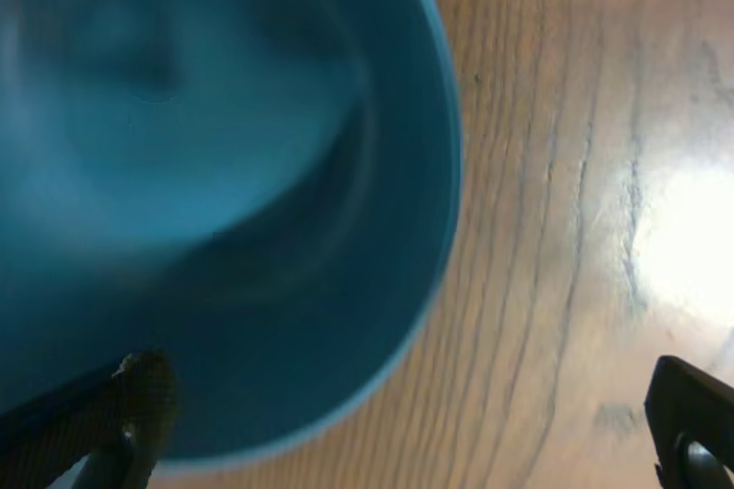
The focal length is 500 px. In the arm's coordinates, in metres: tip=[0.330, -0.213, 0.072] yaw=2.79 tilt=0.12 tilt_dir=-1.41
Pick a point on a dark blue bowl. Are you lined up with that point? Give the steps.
Dark blue bowl: pixel (243, 249)
Going straight down, the gripper lands at: (419, 238)
Error right in the image ~ -0.062 m
Error up in the image ~ -0.006 m
Image right, in the arm's axes = (cos(yaw), sin(yaw)) = (cos(2.79), sin(2.79)) = (-0.939, 0.344)
Image up, in the arm's axes = (-sin(yaw), cos(yaw)) = (-0.344, -0.939)
Move = error right * image right + error up * image up = -0.062 * (-0.939, 0.344) + (-0.006) * (-0.344, -0.939) = (0.060, -0.016) m
Goal = tip + move = (0.330, -0.213) + (0.060, -0.016) = (0.390, -0.229) m
Distance to move = sqrt(0.060**2 + (-0.016)**2) = 0.062 m
Lined up (within 0.02 m)? 0.062 >= 0.02, so no
